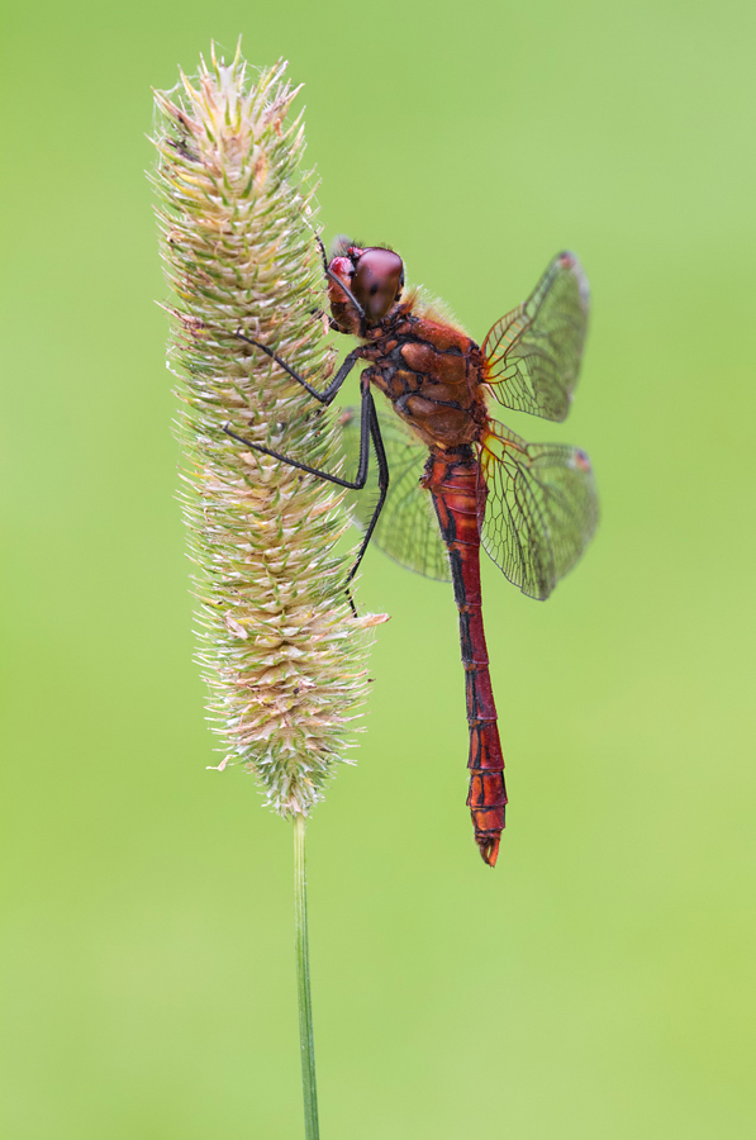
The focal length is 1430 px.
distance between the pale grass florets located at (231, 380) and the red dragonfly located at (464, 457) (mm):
22
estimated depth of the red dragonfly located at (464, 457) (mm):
84
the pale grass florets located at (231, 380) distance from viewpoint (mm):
66
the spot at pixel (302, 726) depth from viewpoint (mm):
67
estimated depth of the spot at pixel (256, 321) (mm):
65
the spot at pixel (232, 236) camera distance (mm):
64
